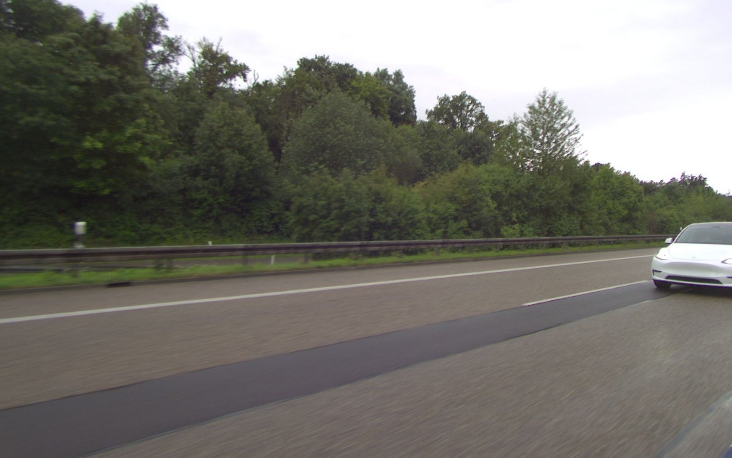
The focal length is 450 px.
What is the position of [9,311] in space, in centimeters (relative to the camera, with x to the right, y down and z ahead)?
(-576, 128, 754)

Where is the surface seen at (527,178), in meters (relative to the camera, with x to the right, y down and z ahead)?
(9.76, -2.96, 26.78)

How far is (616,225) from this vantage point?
35.1m

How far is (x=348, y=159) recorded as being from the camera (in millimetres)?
36218

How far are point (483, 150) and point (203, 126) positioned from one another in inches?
1244

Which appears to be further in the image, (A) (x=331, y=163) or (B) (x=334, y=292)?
(A) (x=331, y=163)

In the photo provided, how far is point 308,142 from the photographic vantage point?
36421 mm

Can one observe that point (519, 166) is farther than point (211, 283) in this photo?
Yes

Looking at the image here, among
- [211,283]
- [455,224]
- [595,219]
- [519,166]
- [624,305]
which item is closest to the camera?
[624,305]

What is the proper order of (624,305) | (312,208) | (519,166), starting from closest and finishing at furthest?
(624,305) < (312,208) < (519,166)

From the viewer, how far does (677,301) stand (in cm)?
852

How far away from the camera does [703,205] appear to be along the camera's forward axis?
4796 cm

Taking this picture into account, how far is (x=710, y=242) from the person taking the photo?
10.2 metres

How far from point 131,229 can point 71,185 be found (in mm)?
3853

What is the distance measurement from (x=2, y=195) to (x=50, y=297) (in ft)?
66.3

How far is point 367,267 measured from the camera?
14.7 metres

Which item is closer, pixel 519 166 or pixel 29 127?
pixel 29 127

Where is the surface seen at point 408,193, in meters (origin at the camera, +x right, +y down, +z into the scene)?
(2.09, -1.67, 22.03)

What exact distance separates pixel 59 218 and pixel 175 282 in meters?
19.1

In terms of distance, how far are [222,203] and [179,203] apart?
145 inches

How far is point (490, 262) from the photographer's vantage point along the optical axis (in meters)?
16.6

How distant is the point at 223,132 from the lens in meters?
30.8

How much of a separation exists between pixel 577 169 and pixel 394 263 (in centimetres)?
2357
